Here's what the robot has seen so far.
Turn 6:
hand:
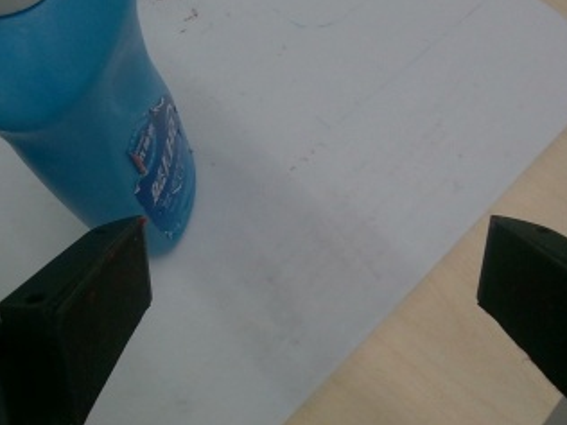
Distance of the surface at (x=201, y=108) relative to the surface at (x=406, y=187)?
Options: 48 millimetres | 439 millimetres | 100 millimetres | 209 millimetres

209 millimetres

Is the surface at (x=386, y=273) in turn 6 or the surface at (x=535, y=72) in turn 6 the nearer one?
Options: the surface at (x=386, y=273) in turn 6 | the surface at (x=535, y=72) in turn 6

the surface at (x=386, y=273) in turn 6

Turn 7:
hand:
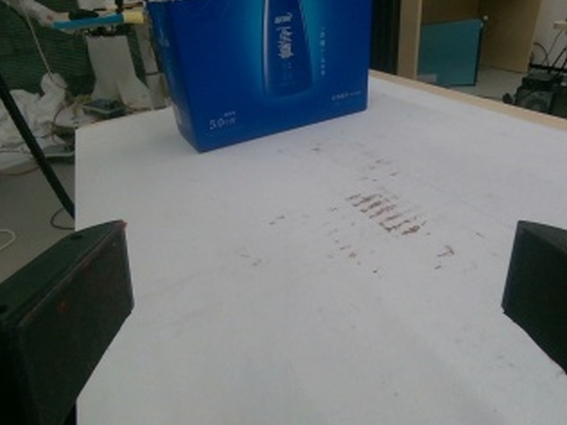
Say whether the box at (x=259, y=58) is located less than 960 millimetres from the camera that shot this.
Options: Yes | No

Yes

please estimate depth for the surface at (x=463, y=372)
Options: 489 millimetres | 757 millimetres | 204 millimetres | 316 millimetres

204 millimetres

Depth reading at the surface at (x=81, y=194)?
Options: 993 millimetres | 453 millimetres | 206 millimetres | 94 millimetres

453 millimetres

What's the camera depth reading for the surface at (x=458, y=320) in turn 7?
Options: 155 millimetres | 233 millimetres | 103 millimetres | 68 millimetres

233 millimetres

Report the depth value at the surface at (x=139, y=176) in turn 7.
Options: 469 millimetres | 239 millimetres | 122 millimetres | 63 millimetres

469 millimetres

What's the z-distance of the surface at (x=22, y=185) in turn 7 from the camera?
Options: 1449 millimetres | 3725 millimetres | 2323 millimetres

2323 millimetres

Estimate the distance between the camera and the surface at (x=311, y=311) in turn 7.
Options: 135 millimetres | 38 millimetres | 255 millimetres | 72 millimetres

255 millimetres

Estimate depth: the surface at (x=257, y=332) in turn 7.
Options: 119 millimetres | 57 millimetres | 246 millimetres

246 millimetres

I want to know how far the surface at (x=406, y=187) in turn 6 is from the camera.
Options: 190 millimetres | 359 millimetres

359 millimetres

